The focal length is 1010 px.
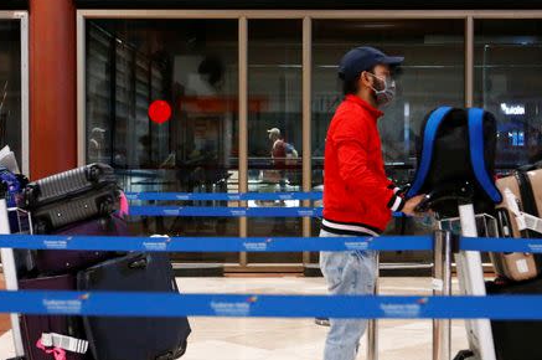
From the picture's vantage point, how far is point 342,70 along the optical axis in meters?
4.63

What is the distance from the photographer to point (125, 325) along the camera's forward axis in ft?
15.4

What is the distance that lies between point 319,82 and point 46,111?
2929mm

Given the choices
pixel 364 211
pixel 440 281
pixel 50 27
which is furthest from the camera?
pixel 50 27

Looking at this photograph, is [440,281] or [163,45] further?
[163,45]

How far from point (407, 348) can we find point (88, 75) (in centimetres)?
572

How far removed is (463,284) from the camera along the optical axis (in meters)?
4.52

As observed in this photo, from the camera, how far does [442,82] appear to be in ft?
36.8

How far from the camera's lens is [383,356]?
640cm

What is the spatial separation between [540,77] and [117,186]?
7.23 m

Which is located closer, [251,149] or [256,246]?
[256,246]

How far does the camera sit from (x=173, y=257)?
11.8 meters

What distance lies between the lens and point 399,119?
11352mm

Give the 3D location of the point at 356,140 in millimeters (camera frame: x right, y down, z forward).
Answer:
(373, -170, 4405)

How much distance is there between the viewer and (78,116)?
36.1 feet

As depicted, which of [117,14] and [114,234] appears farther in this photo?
[117,14]

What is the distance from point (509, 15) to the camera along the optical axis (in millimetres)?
10745

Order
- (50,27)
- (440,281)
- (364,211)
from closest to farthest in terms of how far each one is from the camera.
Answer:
(440,281) → (364,211) → (50,27)

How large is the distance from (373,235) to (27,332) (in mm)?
1624

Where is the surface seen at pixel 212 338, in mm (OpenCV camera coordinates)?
(-407, 1106, 7083)

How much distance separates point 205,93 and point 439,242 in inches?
309

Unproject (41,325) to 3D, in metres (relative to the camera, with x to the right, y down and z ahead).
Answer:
(-1.05, 0.67, 4.69)

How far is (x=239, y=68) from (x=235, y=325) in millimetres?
4126
